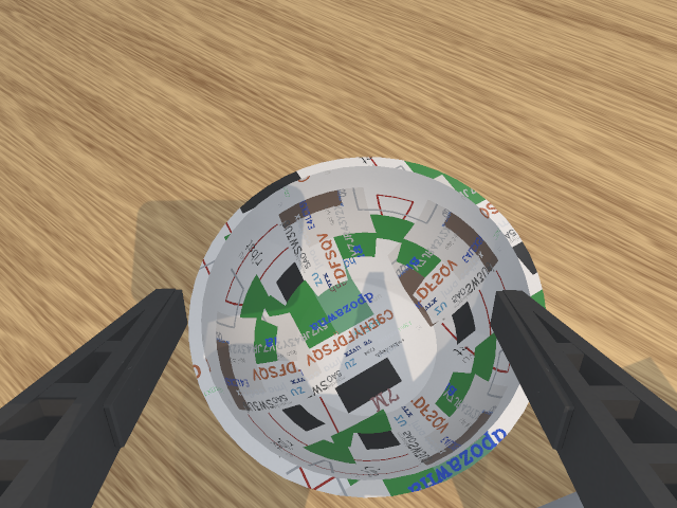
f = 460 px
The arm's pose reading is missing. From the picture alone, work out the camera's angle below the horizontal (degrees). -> 63
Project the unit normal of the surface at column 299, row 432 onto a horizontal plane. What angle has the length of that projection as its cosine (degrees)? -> 30
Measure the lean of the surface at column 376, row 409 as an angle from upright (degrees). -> 89
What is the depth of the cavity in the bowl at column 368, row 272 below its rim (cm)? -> 5
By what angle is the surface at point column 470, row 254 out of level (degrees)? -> 70
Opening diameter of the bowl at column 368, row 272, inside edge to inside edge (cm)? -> 11
